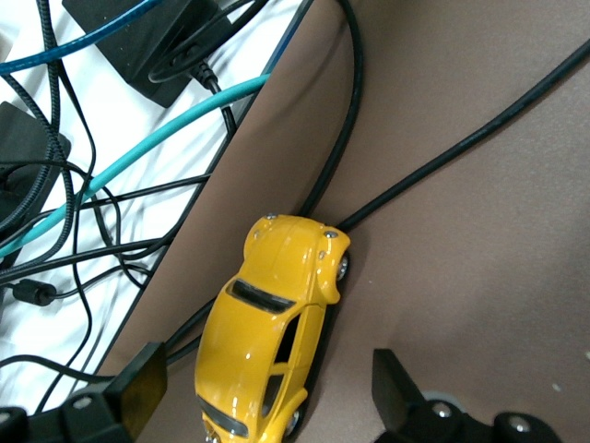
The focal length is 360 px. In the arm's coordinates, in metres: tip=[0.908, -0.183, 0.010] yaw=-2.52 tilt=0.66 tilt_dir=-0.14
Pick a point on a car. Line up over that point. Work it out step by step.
Car: at (267, 332)
Where the gripper would land: (273, 353)
Gap right in the picture ≈ 0.016 m
Gap up in the picture ≈ 0.008 m
Picture right, in the arm's axes = (cos(yaw), sin(yaw)) = (cos(-2.52), sin(-2.52)) = (-0.813, -0.582)
Picture up, in the arm's axes = (-sin(yaw), cos(yaw)) = (0.582, -0.813)
Move = gap right × picture right + gap up × picture up = 0.016 × (-0.813, -0.582) + 0.008 × (0.582, -0.813) = (-0.008, -0.016) m
Goal = tip + move = (0.908, -0.183) + (-0.008, -0.016) = (0.900, -0.199) m
Distance to move = √((-0.008)² + (-0.016)²) = 0.018 m
Lined up before the move (within 0.02 m)? 0.018 < 0.02, so yes
